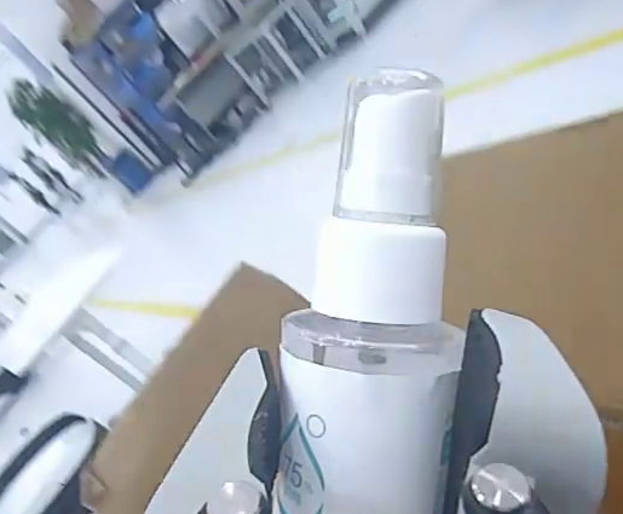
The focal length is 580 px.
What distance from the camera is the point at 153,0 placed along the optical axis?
6.360m

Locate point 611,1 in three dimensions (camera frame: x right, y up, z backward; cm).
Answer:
(118.9, 103.1, -237.2)

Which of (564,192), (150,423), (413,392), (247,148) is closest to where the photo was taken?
(413,392)

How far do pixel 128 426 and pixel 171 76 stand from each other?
6.384 metres

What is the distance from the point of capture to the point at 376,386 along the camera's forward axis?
0.344 ft

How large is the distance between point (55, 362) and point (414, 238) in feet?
15.382

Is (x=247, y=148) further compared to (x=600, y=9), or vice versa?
(x=247, y=148)

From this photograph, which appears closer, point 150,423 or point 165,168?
point 150,423

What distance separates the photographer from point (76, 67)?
641.0 cm

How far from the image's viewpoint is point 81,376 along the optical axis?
3.664 meters

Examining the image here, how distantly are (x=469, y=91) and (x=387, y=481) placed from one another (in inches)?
111.46

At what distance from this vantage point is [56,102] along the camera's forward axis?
22.515ft

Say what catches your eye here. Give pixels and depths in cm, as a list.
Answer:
- spray bottle (358, 471): 10.7 cm

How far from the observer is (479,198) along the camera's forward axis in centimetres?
24.8

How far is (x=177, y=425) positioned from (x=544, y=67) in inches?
95.72

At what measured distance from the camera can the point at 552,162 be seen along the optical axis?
216 millimetres

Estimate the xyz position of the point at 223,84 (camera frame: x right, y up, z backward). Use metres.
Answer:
(-0.803, 1.511, -5.603)

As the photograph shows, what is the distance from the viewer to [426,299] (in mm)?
112
